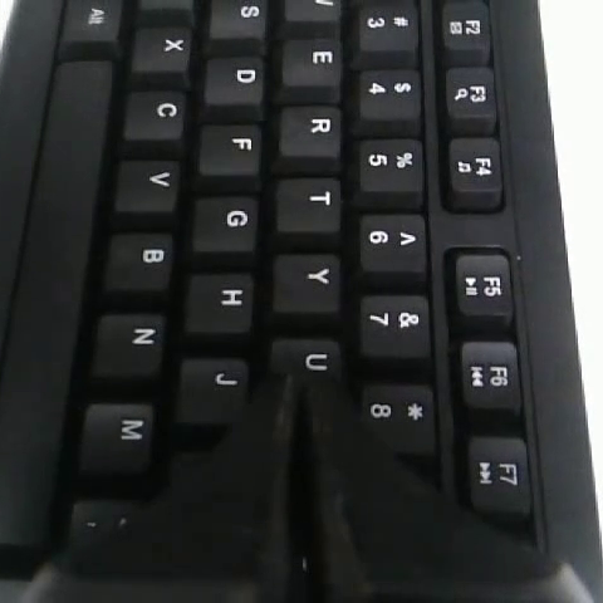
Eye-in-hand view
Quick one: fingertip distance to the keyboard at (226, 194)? 6.2cm
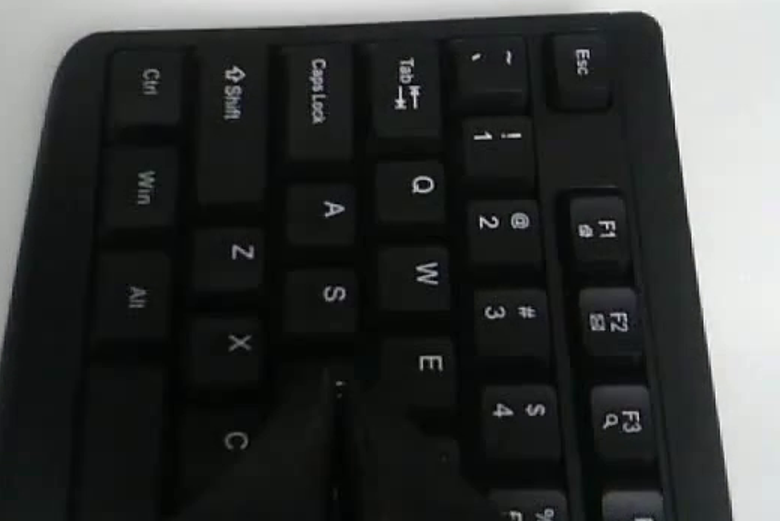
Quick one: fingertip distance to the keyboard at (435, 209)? 5.8cm
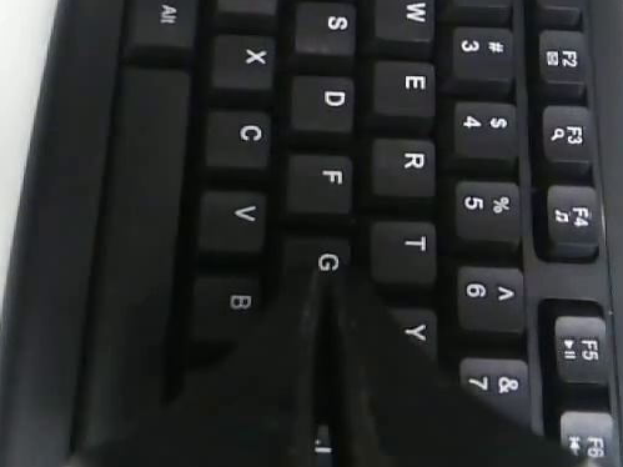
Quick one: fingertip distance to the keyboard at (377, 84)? 6.1cm
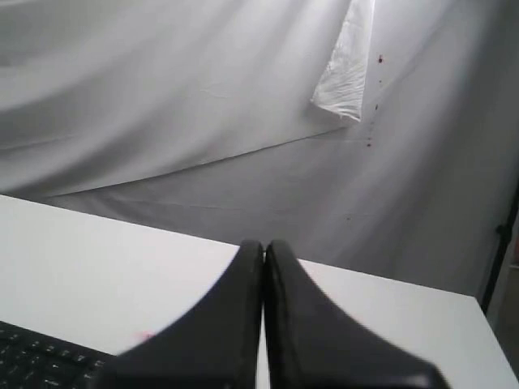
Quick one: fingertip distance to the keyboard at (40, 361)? 42.8cm
